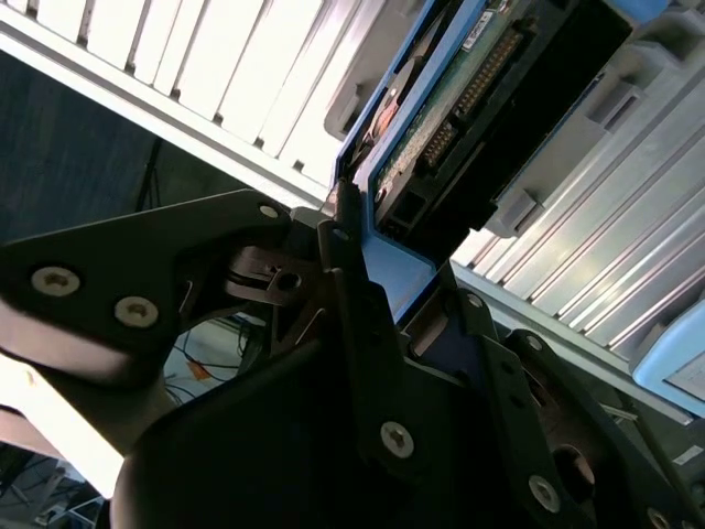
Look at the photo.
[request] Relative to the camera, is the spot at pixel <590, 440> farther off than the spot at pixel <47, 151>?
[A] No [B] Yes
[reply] A
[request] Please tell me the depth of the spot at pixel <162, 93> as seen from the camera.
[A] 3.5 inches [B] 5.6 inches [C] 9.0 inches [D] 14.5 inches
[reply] D
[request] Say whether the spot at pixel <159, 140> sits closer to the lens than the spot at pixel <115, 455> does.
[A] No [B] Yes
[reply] A
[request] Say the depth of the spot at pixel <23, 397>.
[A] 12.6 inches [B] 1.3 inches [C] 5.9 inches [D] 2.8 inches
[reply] D
